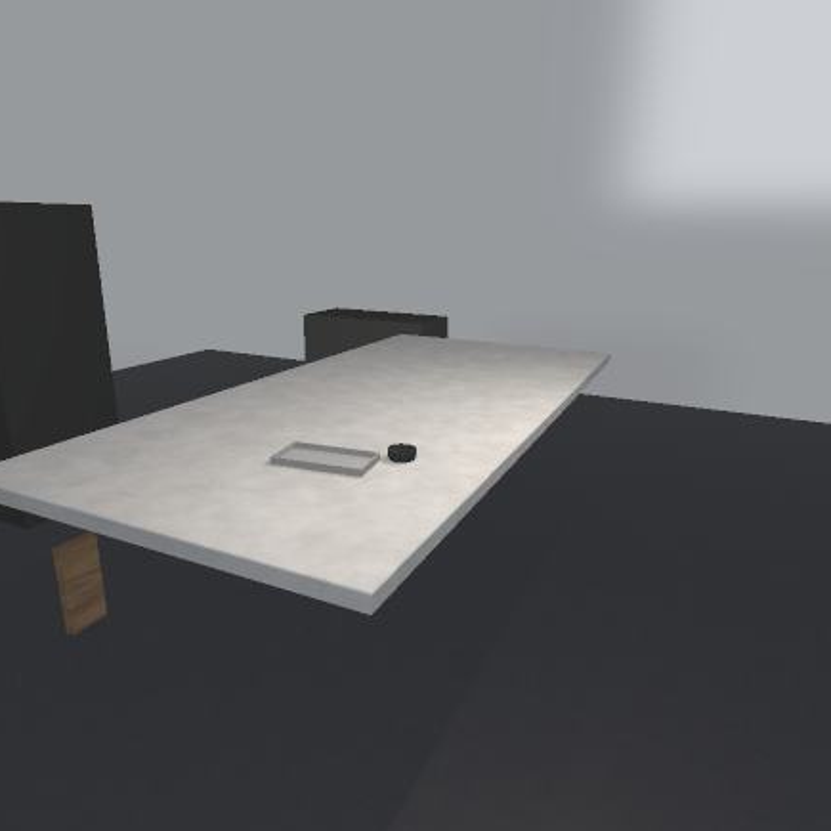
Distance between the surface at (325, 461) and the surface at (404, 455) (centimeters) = 14 centimeters
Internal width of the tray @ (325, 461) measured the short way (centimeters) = 9 centimeters
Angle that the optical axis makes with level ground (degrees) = 16°
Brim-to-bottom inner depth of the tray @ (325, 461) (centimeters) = 1 centimeter
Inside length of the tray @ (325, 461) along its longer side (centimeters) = 17 centimeters
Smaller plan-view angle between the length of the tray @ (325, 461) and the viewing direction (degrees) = 73°
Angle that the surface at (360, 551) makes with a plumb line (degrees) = 90°
